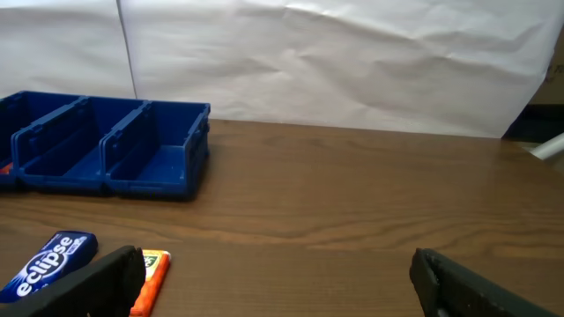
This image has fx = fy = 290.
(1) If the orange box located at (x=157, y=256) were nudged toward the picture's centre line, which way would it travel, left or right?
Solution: right
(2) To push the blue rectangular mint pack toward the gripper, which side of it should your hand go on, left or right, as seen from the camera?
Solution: left
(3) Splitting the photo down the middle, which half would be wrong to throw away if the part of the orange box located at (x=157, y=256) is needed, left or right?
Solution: left
